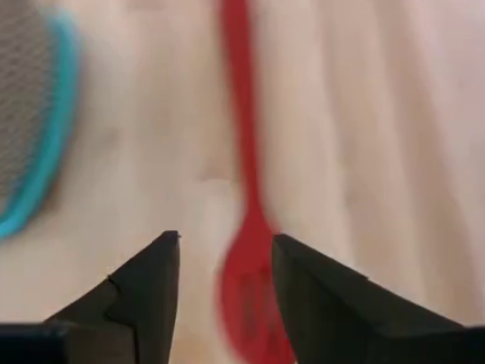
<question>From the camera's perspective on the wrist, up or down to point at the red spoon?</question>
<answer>Down</answer>
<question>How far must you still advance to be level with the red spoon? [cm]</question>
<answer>8.2 centimeters</answer>
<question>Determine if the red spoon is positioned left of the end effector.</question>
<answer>No</answer>
